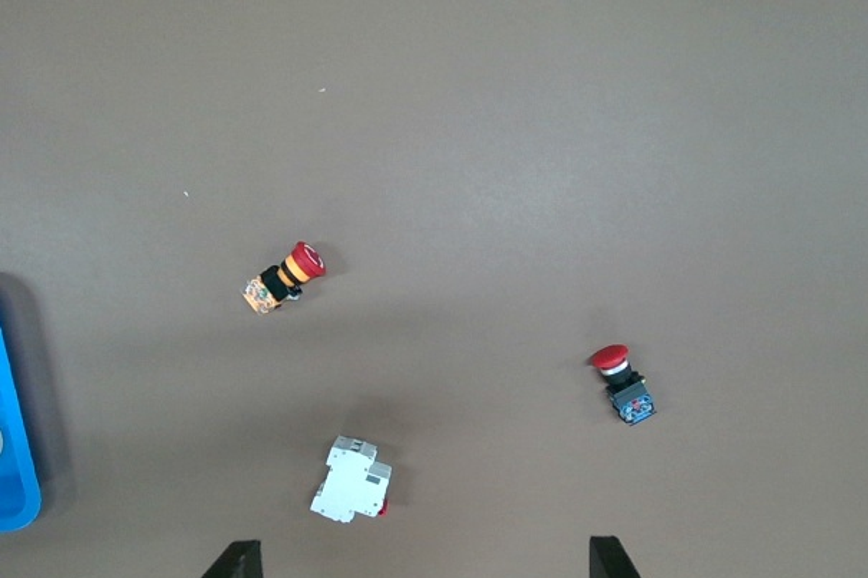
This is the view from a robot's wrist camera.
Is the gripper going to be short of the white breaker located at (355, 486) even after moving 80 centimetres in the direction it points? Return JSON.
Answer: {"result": false}
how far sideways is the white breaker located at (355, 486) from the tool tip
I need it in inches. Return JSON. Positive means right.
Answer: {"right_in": -3.7}
